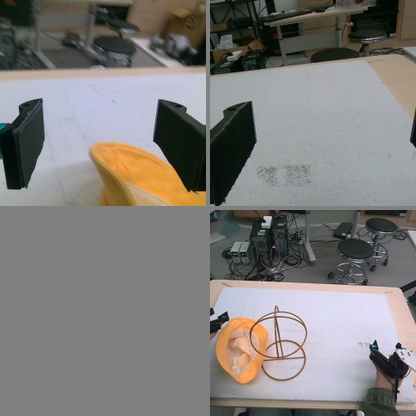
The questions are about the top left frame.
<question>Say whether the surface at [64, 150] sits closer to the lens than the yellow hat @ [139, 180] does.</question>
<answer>No.</answer>
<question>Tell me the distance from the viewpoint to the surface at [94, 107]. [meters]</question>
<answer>0.352 m.</answer>
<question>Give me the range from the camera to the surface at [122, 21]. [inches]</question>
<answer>74.8 in.</answer>
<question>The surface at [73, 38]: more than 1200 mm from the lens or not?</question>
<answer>Yes.</answer>
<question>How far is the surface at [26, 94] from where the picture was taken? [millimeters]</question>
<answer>336 mm.</answer>
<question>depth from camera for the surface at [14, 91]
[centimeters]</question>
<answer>33.5 cm.</answer>
